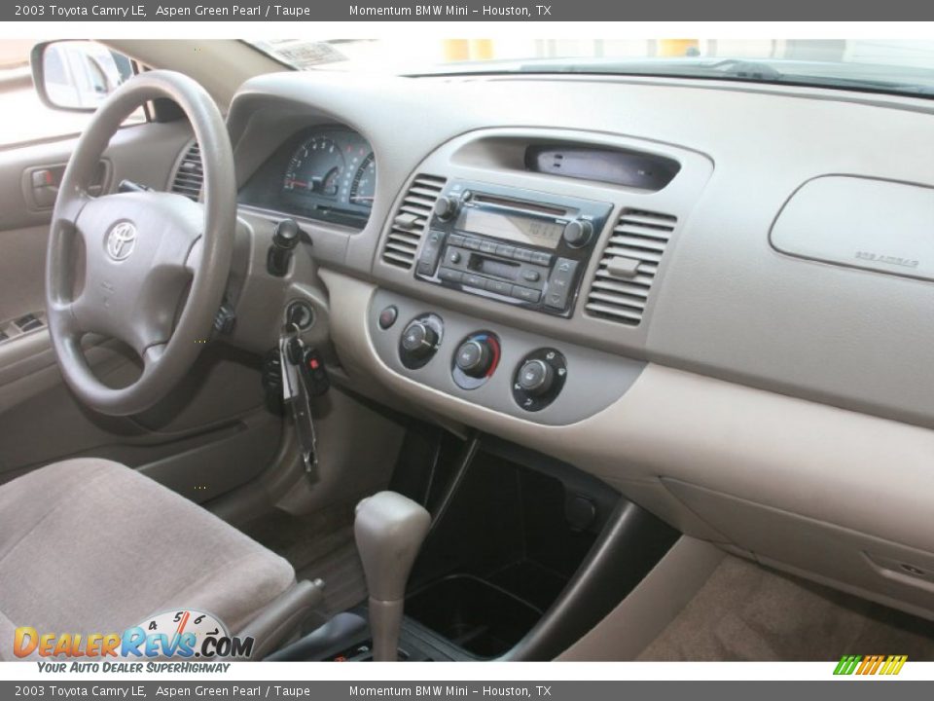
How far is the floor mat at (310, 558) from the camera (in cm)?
215.6
